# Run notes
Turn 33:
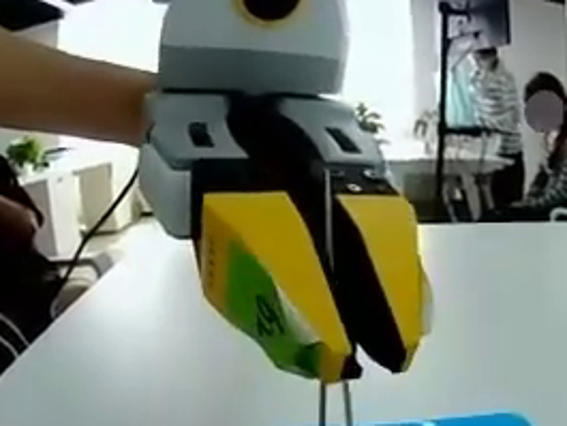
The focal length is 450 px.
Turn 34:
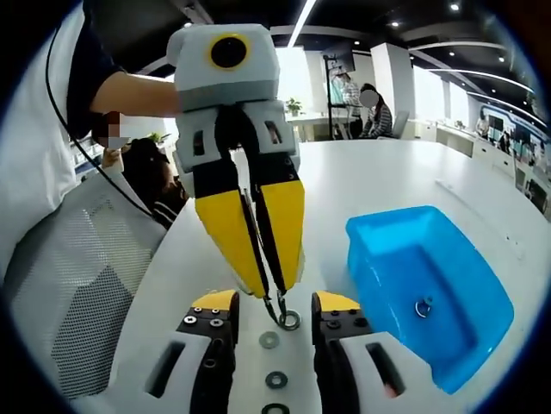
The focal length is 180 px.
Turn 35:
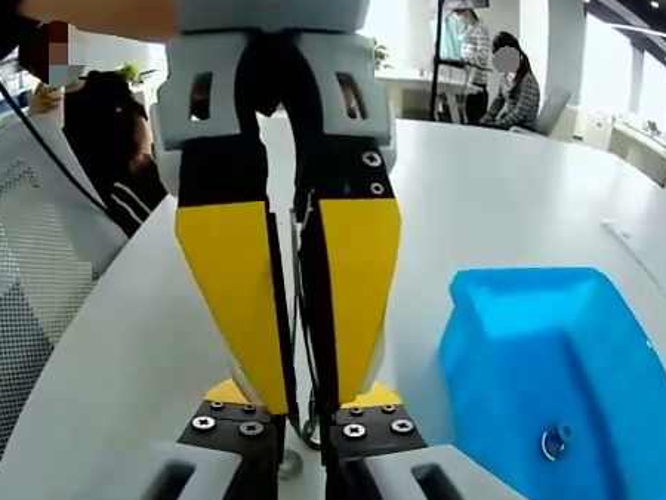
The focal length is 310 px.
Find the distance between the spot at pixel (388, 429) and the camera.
around 2.9 inches
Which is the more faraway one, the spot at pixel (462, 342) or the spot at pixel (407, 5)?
the spot at pixel (407, 5)
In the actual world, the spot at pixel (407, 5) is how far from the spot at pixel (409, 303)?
around 168.3 inches
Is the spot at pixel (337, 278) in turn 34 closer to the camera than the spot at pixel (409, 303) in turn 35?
yes
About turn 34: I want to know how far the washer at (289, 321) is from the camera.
around 5.3 inches
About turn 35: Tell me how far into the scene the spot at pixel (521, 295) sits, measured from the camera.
around 6.2 inches
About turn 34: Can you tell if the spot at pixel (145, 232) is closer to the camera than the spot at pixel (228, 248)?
no
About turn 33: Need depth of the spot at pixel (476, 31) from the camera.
around 67.0 inches
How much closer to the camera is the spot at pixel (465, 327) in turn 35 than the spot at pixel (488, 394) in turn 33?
5.3 inches
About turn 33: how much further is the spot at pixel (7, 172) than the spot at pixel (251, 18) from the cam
around 38.5 inches
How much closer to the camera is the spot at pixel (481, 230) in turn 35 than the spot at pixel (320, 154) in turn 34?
9.5 inches
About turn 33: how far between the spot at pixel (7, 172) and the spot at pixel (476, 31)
around 71.6 inches
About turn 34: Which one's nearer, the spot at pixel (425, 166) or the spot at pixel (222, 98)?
the spot at pixel (222, 98)
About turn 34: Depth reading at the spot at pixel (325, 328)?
around 2.7 inches
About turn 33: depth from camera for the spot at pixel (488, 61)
around 71.8 inches
